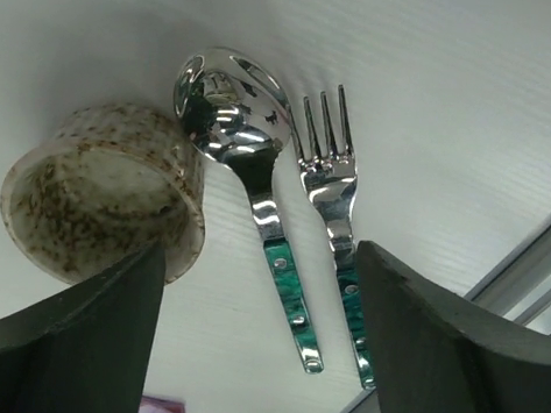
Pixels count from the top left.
If a person has spotted the spoon @ (x=232, y=114), is looking rightward in the picture the right advice for finding the fork @ (x=329, y=175)? Answer: yes
Switching this landscape shot to portrait by rotating it 90 degrees to the right, is the spoon @ (x=232, y=114) below or above the fork @ (x=329, y=175)? Answer: above
